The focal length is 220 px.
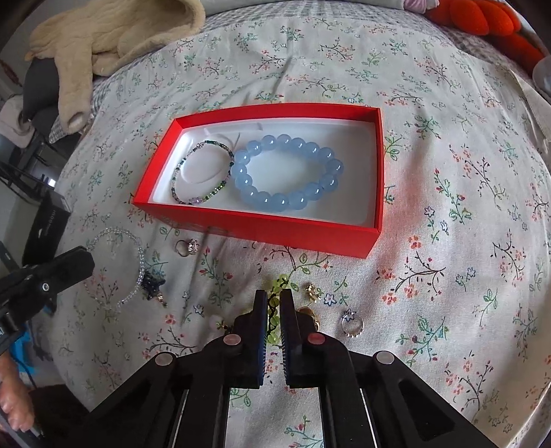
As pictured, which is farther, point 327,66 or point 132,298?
point 327,66

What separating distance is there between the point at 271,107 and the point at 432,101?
0.206 meters

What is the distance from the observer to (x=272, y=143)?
0.501 feet

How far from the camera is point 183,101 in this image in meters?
0.289

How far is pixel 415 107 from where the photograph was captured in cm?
18.7

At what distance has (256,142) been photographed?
155mm

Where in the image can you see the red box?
(259, 231)

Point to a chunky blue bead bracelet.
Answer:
(288, 173)

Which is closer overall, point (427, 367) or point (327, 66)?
point (427, 367)

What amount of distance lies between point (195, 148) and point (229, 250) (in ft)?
0.311

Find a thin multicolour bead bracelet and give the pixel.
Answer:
[203, 177]

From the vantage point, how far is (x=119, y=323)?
0.170m

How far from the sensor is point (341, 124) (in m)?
0.143

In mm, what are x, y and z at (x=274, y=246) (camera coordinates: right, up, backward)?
(-1, -17, -167)

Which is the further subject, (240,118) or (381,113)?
(381,113)

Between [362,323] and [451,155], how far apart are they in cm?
17.9

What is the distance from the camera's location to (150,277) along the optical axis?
0.592 feet

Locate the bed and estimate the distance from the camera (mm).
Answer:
[453, 166], 156 mm

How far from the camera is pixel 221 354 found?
0.067 metres

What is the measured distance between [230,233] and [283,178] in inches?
2.30

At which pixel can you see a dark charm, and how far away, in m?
(152, 280), 0.177 m

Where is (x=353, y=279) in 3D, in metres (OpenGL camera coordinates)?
(0.055, -0.038, -0.146)

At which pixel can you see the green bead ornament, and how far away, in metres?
[282, 281], 0.154 metres
